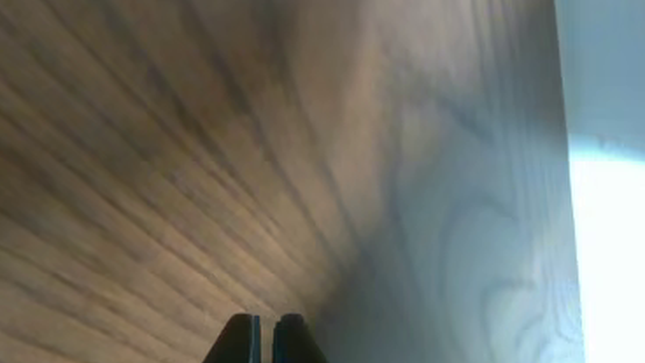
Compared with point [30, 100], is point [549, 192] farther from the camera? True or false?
True
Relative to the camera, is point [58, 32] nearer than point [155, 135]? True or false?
True
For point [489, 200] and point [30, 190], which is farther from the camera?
point [489, 200]
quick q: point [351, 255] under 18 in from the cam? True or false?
True
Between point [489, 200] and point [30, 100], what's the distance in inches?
9.7
